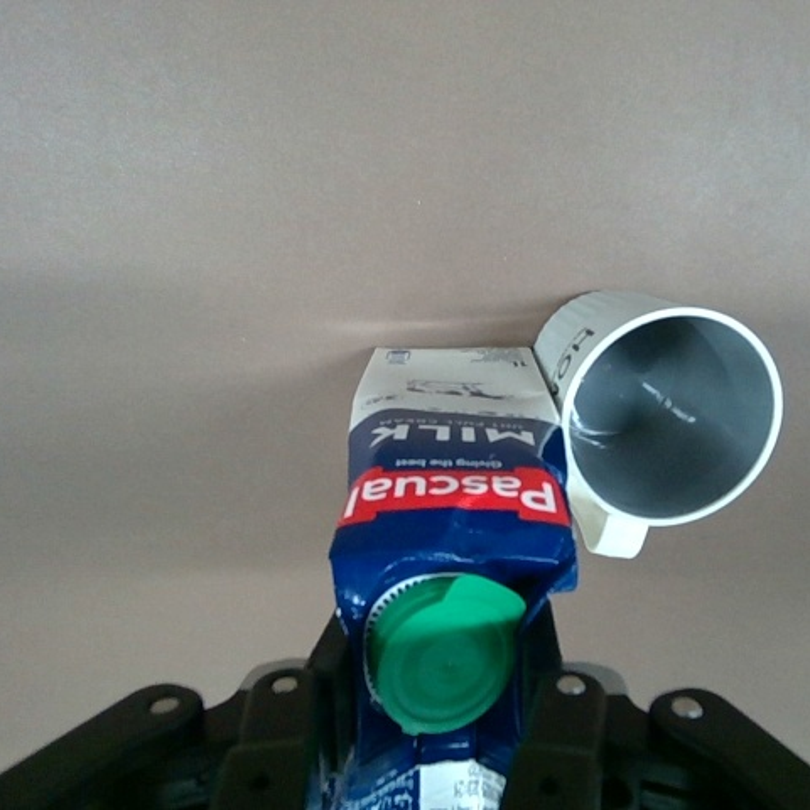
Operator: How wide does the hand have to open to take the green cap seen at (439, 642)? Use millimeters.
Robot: 28mm
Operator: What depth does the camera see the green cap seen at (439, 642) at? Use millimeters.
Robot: 127mm
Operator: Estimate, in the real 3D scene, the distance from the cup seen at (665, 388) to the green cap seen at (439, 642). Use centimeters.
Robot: 22cm
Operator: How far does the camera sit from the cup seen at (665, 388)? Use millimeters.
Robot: 314mm
